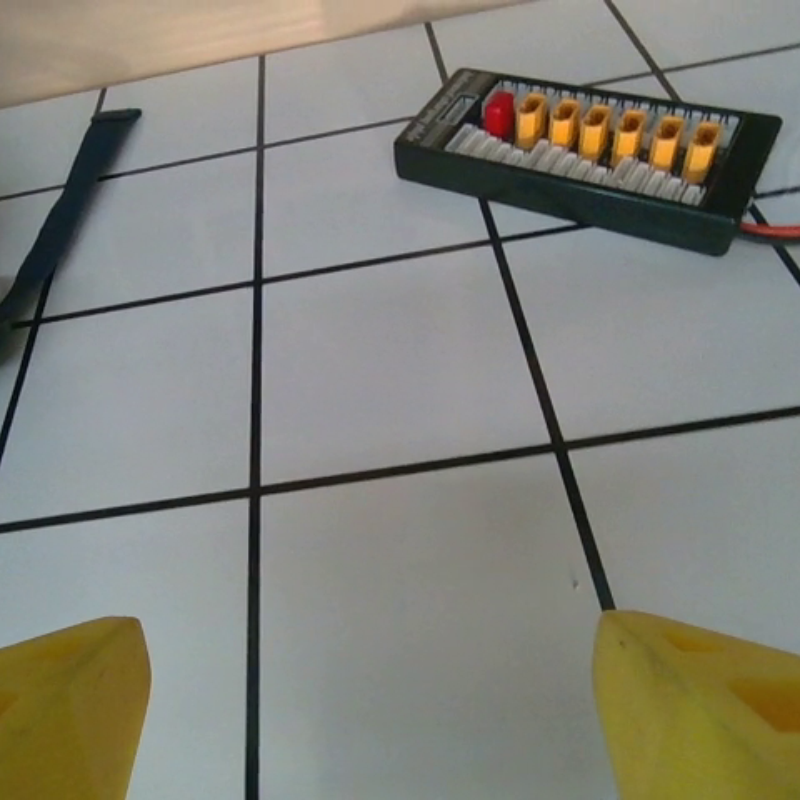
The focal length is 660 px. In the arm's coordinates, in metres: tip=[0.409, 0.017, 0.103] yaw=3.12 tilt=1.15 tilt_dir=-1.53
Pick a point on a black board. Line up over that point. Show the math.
Black board: pixel (587, 159)
Going straight down, the gripper lands at: (421, 771)
Error right in the picture: about 0.086 m
Error up in the picture: about 0.215 m
Picture right, in the arm's axes = (cos(yaw), sin(yaw)) = (cos(3.12), sin(3.12)) = (-1.000, 0.022)
Picture up, in the arm's axes = (-sin(yaw), cos(yaw)) = (-0.022, -1.000)
Move = error right * picture right + error up * picture up = 0.086 * (-1.000, 0.022) + 0.215 * (-0.022, -1.000) = (-0.091, -0.213) m
Target = tip + move = (0.409, 0.017) + (-0.091, -0.213) = (0.318, -0.196) m
Length of the move = sqrt((-0.091)^2 + (-0.213)^2) = 0.232 m
Lined up before moving (within 0.02 m)? 0.232 >= 0.02, so no
